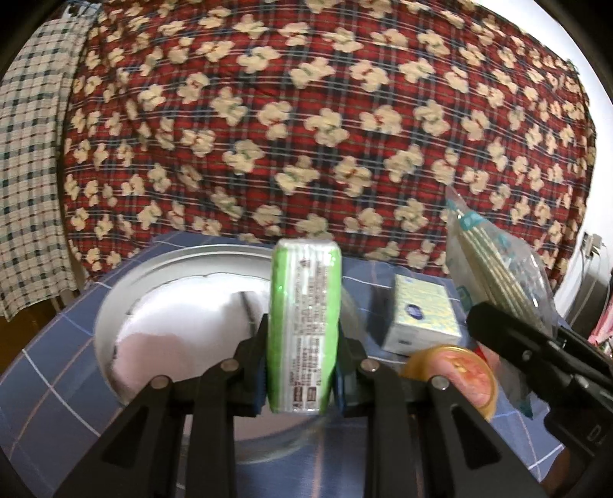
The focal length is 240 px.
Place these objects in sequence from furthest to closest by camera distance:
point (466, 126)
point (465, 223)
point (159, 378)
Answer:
point (466, 126)
point (465, 223)
point (159, 378)

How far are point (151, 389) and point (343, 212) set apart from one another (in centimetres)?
43.2

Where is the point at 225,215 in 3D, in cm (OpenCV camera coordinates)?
(-16.3, -10.4, 49.3)

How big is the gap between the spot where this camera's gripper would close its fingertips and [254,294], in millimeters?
210

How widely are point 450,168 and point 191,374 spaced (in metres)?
0.541

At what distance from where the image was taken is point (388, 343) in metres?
0.262

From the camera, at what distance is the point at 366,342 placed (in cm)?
27.6

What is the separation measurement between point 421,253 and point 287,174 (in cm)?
33.9

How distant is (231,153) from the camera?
1.327 ft

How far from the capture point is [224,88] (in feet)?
1.129

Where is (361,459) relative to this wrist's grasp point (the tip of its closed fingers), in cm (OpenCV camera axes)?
(5.2, 13.1, 0.9)

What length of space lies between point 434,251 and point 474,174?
205mm

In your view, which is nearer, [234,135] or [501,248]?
[501,248]

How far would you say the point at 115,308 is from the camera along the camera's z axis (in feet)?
0.633

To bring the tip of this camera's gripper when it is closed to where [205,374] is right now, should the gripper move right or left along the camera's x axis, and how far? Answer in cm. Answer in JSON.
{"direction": "left", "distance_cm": 3.4}

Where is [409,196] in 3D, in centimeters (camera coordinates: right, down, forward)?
(21.8, -13.0, 41.7)

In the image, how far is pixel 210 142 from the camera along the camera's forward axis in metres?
0.395

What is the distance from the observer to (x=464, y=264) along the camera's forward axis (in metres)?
0.095

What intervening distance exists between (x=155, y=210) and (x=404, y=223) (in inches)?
23.42

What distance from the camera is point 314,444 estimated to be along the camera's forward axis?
0.153m

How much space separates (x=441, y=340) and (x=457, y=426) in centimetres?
22.7

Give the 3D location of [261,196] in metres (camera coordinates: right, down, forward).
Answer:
(-0.075, -0.130, 0.444)

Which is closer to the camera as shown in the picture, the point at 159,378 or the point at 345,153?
the point at 159,378

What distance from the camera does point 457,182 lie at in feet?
1.274

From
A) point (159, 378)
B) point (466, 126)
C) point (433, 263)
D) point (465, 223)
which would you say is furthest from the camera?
point (433, 263)

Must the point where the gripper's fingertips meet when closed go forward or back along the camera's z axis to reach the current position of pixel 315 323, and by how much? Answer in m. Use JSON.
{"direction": "back", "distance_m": 0.049}
